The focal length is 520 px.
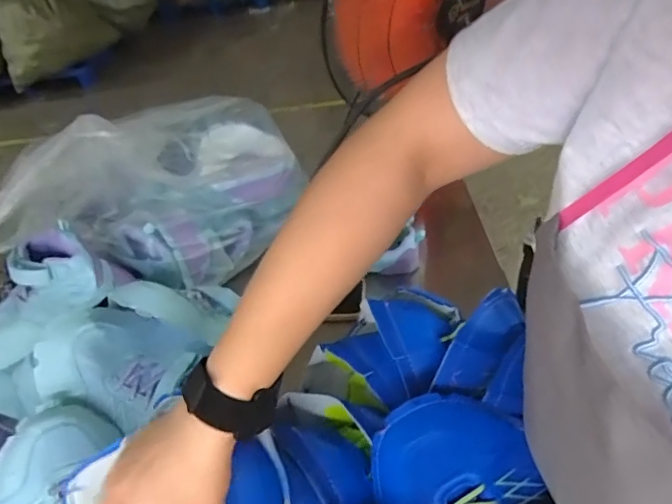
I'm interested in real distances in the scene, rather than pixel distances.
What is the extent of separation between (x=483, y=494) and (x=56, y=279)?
0.539 metres

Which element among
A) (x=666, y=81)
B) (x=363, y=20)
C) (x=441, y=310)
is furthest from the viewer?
(x=363, y=20)

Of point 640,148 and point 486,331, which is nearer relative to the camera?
point 640,148

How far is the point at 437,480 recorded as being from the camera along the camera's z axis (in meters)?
0.426

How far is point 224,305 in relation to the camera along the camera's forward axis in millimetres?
654

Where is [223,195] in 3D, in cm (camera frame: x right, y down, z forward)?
(-16.8, -8.5, 78.3)

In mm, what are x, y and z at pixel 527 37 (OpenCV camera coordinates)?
(98, -110, 259)

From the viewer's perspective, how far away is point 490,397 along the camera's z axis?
442 millimetres

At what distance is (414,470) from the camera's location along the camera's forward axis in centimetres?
43.0

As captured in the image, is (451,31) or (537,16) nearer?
(537,16)

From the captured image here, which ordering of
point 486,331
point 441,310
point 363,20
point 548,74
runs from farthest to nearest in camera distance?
point 363,20
point 441,310
point 486,331
point 548,74

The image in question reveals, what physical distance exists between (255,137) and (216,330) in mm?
353

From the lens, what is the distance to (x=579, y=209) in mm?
247

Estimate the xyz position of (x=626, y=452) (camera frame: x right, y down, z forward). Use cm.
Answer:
(10.7, 7.4, 18.5)

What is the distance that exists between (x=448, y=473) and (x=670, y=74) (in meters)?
0.338

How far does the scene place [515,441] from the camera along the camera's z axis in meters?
0.428

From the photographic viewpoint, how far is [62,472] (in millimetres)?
501

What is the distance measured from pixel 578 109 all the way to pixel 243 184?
58.6 centimetres

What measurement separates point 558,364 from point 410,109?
0.559ft

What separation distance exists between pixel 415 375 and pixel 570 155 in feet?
0.976

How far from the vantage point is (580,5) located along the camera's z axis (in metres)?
0.239

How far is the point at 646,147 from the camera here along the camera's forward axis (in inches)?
8.99

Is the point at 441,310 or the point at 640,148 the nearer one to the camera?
the point at 640,148
